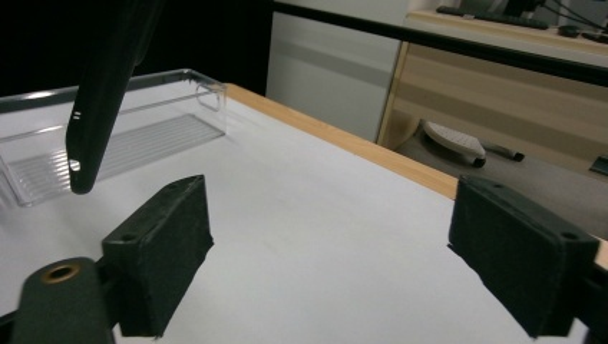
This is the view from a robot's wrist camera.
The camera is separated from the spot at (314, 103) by 1748 millimeters.
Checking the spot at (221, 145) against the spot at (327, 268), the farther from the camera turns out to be the spot at (221, 145).
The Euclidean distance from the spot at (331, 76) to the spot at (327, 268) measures 1455 millimeters.
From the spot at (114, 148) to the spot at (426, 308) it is 394 millimeters.
